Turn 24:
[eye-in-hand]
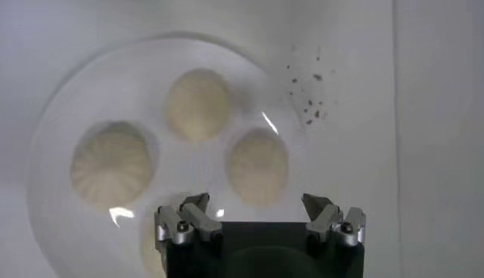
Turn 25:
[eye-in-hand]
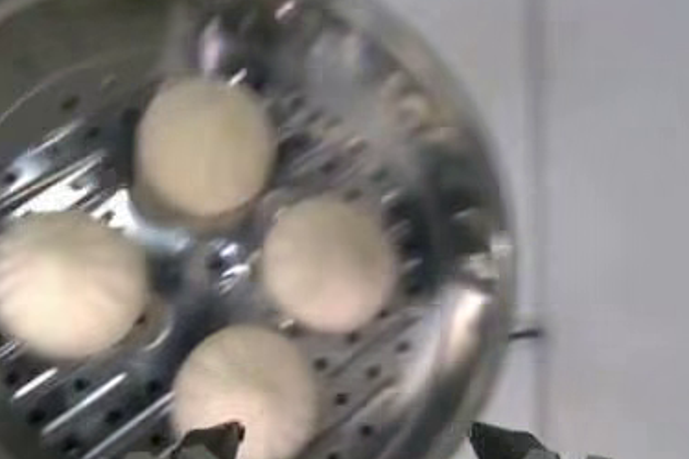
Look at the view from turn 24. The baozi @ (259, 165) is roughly 0.084 meters across.
